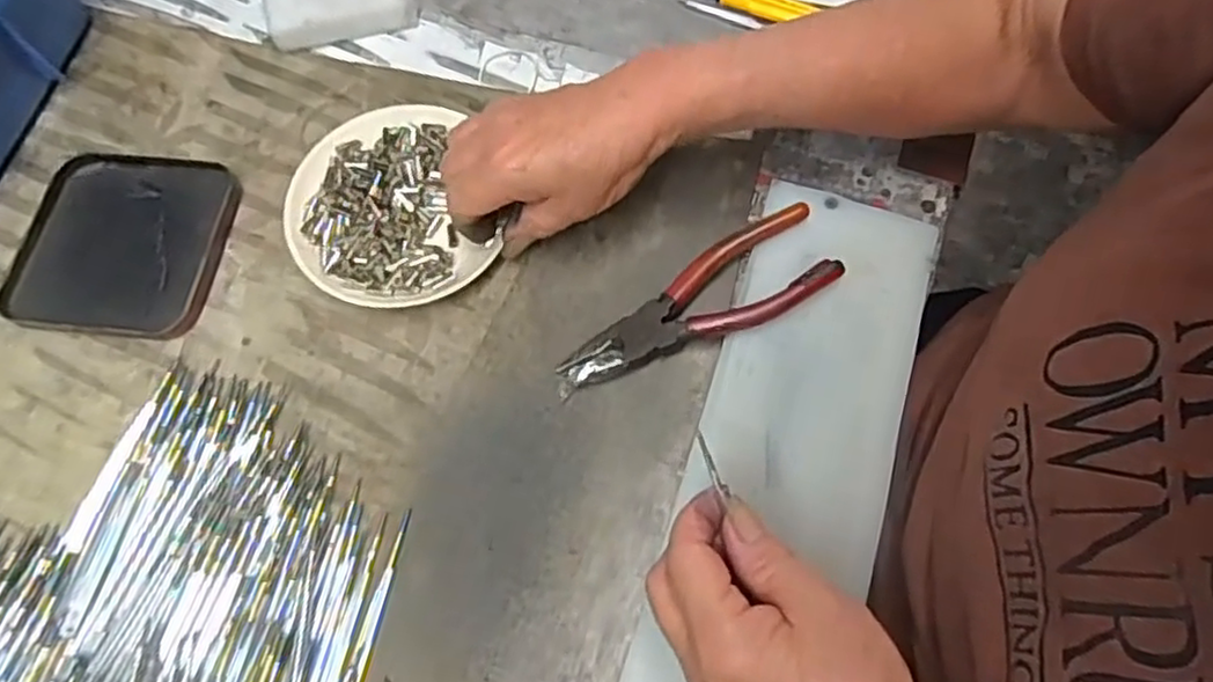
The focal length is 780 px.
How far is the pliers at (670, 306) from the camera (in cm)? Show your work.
Edge pixels: (562, 363), (803, 222)
True size across the view ≈ 14.2 cm
Size in the image = √((803 − 562)² + (363 − 222)²) = 279 px
Depth = focal length × true size / size in the image = 780 × 14.2 / 279 = 39.7 cm
